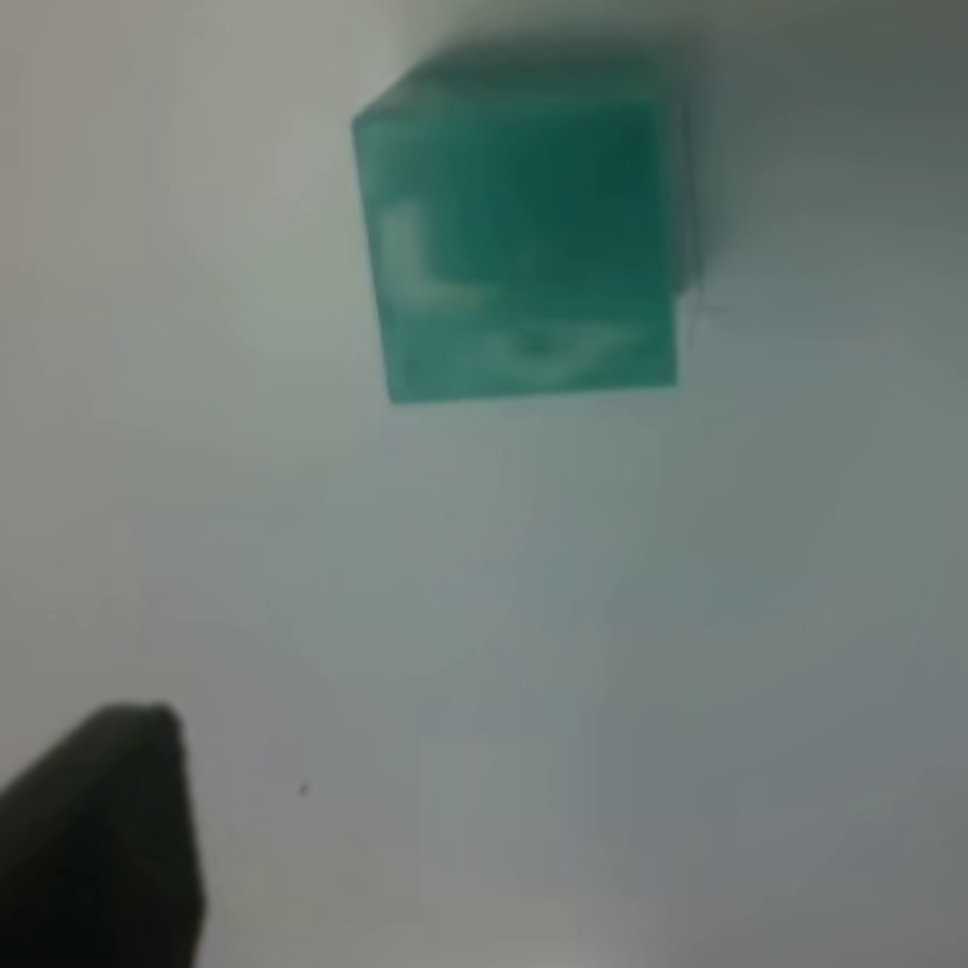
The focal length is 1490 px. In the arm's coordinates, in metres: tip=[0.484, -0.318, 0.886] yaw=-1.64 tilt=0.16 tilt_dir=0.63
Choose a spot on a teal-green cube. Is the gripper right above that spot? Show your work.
Teal-green cube: pixel (514, 173)
Where the gripper would land: (659, 364)
Gap right in the image: about -0.018 m
Gap up in the image: about 0.035 m
Image right, in the arm's axes = (cos(yaw), sin(yaw)) = (cos(-1.64), sin(-1.64)) = (-0.069, -0.998)
Image up, in the arm's axes = (-sin(yaw), cos(yaw)) = (0.998, -0.069)
Move = gap right * image right + gap up * image up = -0.018 * (-0.069, -0.998) + 0.035 * (0.998, -0.069) = (0.036, 0.016) m
Goal = tip + move = (0.484, -0.318) + (0.036, 0.016) = (0.520, -0.302) m
Distance to move = sqrt(0.036^2 + 0.016^2) = 0.039 m
Lined up (within 0.02 m)? 0.039 >= 0.02, so no
